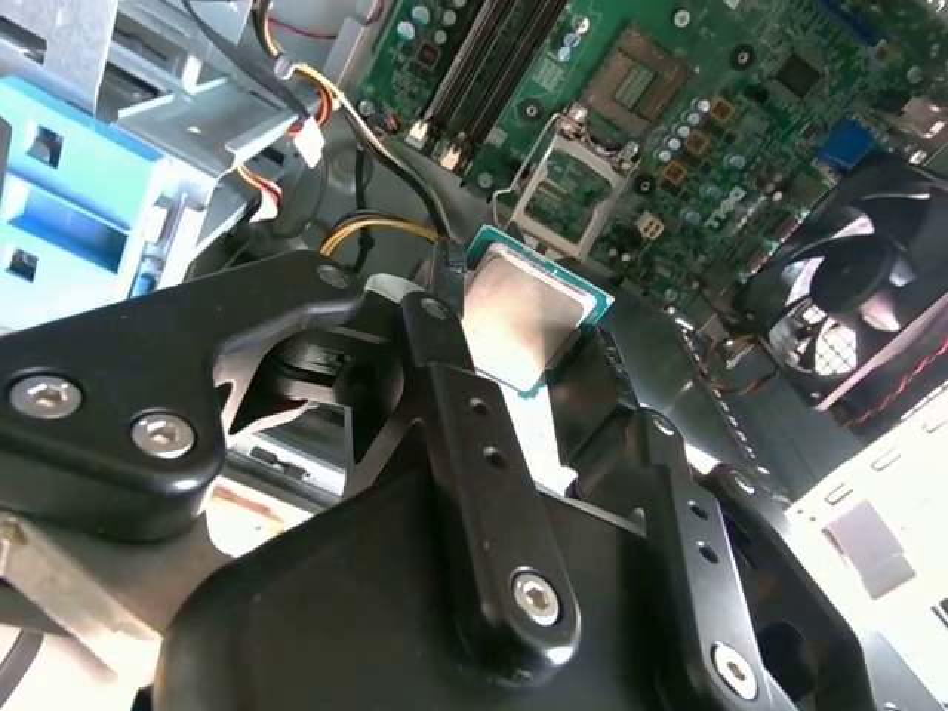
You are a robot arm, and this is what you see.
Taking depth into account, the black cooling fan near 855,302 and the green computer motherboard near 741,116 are 124 millimeters apart.
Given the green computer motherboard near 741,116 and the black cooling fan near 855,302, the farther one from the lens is the green computer motherboard.
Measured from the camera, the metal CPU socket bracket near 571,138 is 304 millimeters away.
